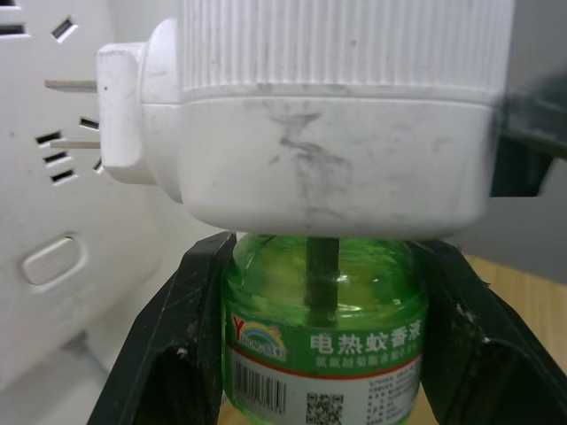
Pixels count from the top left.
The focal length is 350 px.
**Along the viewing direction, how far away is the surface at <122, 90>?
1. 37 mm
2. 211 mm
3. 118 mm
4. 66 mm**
4.

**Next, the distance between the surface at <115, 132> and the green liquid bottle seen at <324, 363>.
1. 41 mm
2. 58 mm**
2.

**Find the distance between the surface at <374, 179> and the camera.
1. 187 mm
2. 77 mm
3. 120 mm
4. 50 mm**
4.

